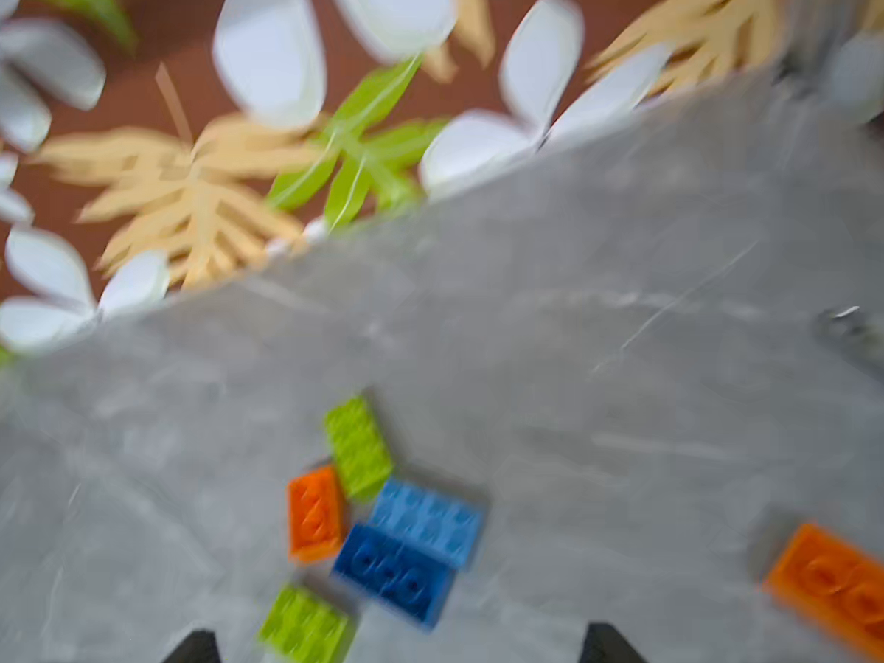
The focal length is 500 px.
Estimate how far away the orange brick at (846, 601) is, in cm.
20.8
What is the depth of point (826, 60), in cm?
41.6
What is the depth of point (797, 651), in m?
0.227
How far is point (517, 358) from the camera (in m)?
0.351
